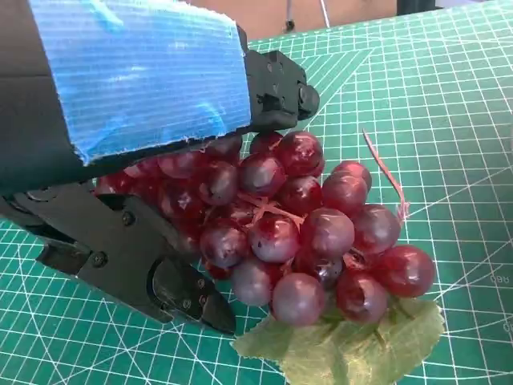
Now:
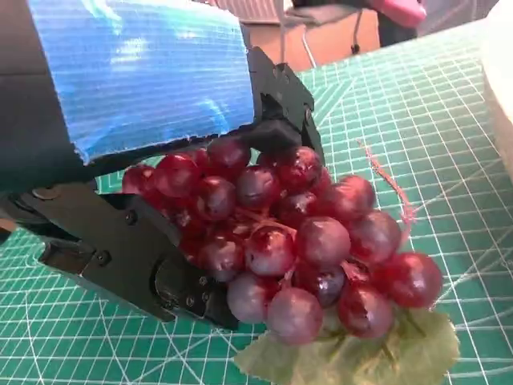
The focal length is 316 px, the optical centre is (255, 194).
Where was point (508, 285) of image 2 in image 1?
[493, 300]
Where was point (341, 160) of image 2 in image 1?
[348, 145]
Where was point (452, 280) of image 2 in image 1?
[442, 288]
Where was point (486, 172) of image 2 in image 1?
[493, 180]
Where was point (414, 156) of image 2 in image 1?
[423, 151]
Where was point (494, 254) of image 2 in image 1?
[486, 268]
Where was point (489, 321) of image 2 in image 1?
[470, 332]
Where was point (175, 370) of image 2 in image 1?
[171, 342]
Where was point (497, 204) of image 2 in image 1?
[497, 216]
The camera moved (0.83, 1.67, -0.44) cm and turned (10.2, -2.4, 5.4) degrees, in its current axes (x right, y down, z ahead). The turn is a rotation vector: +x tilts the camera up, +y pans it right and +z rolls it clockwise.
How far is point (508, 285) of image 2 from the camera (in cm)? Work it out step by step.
Match in image 1: (493, 300)
Lens distortion: small
Corrected for the turn = (493, 300) rotated by (-10.2, 2.4, -5.4) degrees = (547, 345)
Parallax in y = 345 - 285 = 60 px
Pixels from centre = 345 - 194 = 151 px
Depth = (focal length * move down - pixels from centre * move ahead) / parallax = (316 * 1.67 - 151 * (-0.44)) / 60 = (527.72 - (-66.44)) / 60 = 594.16 / 60 = 9.9 cm
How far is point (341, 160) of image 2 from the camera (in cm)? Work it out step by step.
Match in image 1: (348, 145)
Lens distortion: small
Corrected for the turn = (348, 145) rotated by (-10.2, 2.4, -5.4) degrees = (359, 192)
Parallax in y = 192 - 160 = 32 px
Pixels from centre = 192 - 194 = -2 px
Depth = (focal length * move down - pixels from centre * move ahead) / parallax = (316 * 1.67 - (-2) * (-0.44)) / 32 = (527.72 - 0.88) / 32 = 526.84 / 32 = 16.5 cm
